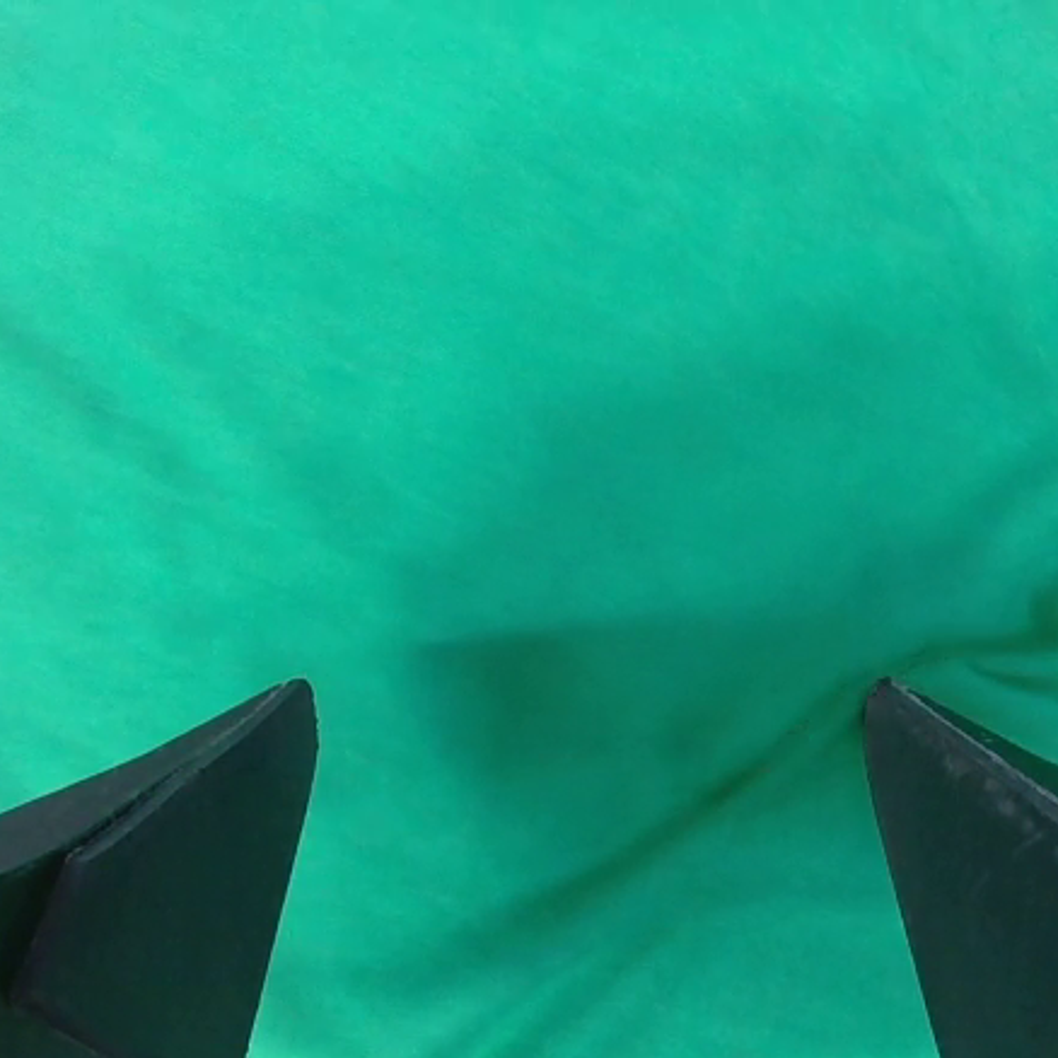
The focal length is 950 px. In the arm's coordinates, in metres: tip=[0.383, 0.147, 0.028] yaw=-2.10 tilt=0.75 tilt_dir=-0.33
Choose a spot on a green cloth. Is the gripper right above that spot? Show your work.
Green cloth: pixel (590, 385)
Spot straight below the gripper: (608, 682)
Offset right in the picture ≈ -0.003 m
Offset up in the picture ≈ 0.050 m
Picture right, in the arm's axes = (cos(yaw), sin(yaw)) = (cos(-2.10), sin(-2.10)) = (-0.505, -0.863)
Picture up, in the arm's axes = (-sin(yaw), cos(yaw)) = (0.863, -0.505)
Move = offset right × picture right + offset up × picture up = -0.003 × (-0.505, -0.863) + 0.050 × (0.863, -0.505) = (0.045, -0.023) m
Goal = tip + move = (0.383, 0.147) + (0.045, -0.023) = (0.428, 0.124) m
Length of the move = √(0.045² + (-0.023)²) = 0.051 m
Lined up (within 0.02 m)? 0.051 ≥ 0.02, so no
